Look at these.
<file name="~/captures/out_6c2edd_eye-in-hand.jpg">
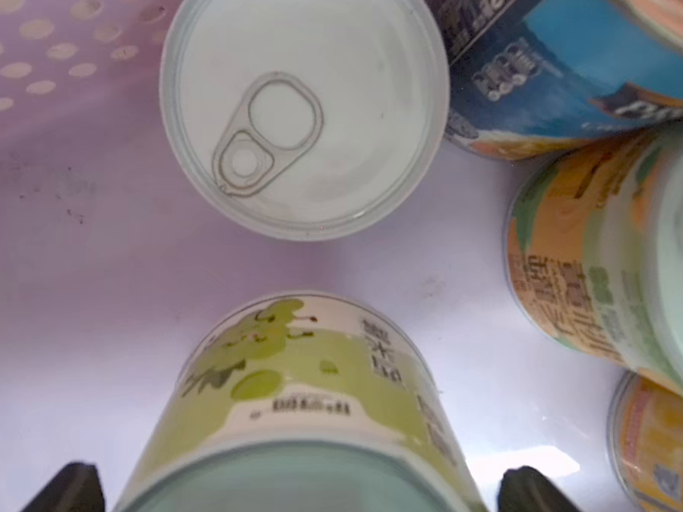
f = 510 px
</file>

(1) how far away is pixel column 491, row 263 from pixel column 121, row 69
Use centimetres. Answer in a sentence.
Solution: Measured in 3D, the distance from pixel column 121, row 69 to pixel column 491, row 263 is 15 centimetres.
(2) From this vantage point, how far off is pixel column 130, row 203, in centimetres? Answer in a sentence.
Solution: As far as I can tell, pixel column 130, row 203 is 18 centimetres from the camera.
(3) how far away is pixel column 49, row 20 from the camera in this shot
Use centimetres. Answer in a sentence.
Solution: Measured from the camera, pixel column 49, row 20 is 13 centimetres away.
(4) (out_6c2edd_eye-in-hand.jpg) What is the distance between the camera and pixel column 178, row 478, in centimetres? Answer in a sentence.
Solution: The camera's distance to pixel column 178, row 478 comes out to 7 centimetres.
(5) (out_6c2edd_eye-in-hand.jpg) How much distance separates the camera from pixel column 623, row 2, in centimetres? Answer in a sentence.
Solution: The camera depth at pixel column 623, row 2 is 9 centimetres.
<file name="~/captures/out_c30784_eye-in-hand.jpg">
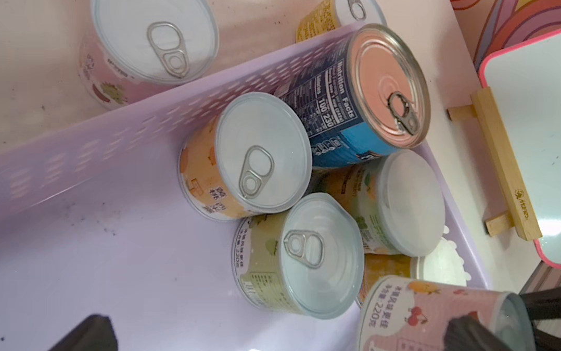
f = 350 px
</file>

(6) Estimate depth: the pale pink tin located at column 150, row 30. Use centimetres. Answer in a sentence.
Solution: The camera is separated from the pale pink tin located at column 150, row 30 by 19 centimetres.
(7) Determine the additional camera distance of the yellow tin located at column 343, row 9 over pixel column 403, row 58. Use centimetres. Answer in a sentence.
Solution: How much farther the yellow tin located at column 343, row 9 is than pixel column 403, row 58 from the camera: 5 centimetres.
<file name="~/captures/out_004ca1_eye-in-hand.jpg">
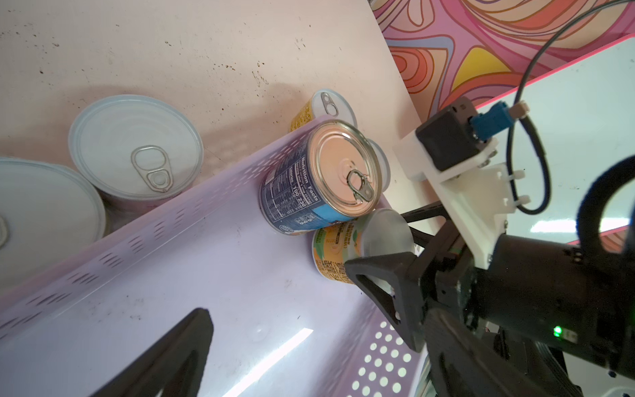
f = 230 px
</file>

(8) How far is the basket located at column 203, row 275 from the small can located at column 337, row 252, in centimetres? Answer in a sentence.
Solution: The Euclidean distance from the basket located at column 203, row 275 to the small can located at column 337, row 252 measures 13 centimetres.
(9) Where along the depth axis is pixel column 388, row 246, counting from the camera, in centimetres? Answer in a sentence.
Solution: Pixel column 388, row 246 lies at roughly 22 centimetres from the camera.
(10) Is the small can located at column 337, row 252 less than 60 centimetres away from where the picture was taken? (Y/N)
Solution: Y.
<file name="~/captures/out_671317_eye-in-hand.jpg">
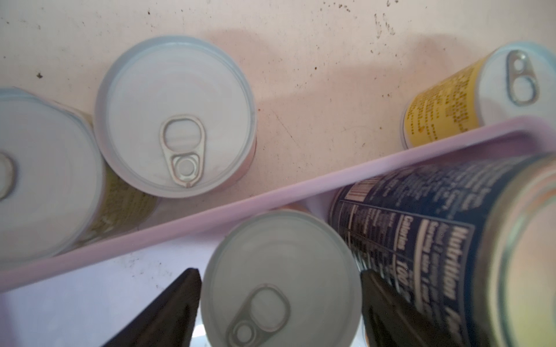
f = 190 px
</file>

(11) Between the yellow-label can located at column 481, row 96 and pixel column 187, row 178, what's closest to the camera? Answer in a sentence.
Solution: Of the yellow-label can located at column 481, row 96 and pixel column 187, row 178, the shallower in depth is pixel column 187, row 178.
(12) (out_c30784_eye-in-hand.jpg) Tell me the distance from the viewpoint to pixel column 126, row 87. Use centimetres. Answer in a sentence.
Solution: Relative to the camera, pixel column 126, row 87 sits at a depth of 20 centimetres.
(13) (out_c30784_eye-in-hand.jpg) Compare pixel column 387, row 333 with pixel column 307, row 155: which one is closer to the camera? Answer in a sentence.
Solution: Of pixel column 387, row 333 and pixel column 307, row 155, the camera is closer to pixel column 387, row 333.
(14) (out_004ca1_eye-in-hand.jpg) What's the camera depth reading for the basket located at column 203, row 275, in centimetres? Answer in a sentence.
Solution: The camera's distance to the basket located at column 203, row 275 comes out to 21 centimetres.
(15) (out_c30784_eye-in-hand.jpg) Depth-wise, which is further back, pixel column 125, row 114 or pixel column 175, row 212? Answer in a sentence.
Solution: Depth comparison of pixel column 125, row 114 and pixel column 175, row 212: the farther is pixel column 175, row 212.
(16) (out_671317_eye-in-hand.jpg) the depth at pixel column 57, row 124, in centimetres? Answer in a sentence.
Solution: As far as I can tell, pixel column 57, row 124 is 9 centimetres from the camera.
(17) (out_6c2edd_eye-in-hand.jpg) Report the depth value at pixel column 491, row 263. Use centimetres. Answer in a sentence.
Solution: The depth of pixel column 491, row 263 is 20 centimetres.
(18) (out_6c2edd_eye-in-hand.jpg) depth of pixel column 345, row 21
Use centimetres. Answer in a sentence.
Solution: The photo places pixel column 345, row 21 at a depth of 13 centimetres.
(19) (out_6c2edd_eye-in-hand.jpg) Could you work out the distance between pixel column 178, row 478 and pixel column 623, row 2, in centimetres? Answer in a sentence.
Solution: From pixel column 178, row 478 to pixel column 623, row 2 it is 10 centimetres.
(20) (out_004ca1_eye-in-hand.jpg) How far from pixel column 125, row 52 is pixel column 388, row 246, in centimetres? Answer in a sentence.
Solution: The 3D distance between pixel column 388, row 246 and pixel column 125, row 52 comes to 32 centimetres.
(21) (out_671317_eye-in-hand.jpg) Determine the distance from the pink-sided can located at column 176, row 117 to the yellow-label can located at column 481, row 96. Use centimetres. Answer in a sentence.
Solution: Taking depth into account, the pink-sided can located at column 176, row 117 and the yellow-label can located at column 481, row 96 are 18 centimetres apart.
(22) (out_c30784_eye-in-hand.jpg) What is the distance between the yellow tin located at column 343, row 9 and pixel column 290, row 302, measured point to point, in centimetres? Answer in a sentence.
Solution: A string stretched from the yellow tin located at column 343, row 9 to pixel column 290, row 302 would measure 23 centimetres.
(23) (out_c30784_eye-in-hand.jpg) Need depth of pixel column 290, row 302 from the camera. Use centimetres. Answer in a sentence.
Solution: Pixel column 290, row 302 is at a depth of 22 centimetres.
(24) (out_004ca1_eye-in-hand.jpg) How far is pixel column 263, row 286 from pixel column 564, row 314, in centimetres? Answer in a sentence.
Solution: The straight-line distance between pixel column 263, row 286 and pixel column 564, row 314 is 23 centimetres.
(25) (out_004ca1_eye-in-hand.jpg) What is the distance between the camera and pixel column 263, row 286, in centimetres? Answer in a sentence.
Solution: Relative to the camera, pixel column 263, row 286 sits at a depth of 24 centimetres.
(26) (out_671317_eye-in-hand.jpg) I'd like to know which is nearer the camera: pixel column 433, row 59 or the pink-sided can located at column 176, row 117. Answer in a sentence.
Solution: Measured from the camera, the closer of pixel column 433, row 59 and the pink-sided can located at column 176, row 117 is the pink-sided can located at column 176, row 117.
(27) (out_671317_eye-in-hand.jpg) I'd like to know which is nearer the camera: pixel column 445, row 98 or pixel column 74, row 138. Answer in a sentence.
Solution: For pixel column 445, row 98 versus pixel column 74, row 138, closer to the camera is pixel column 74, row 138.
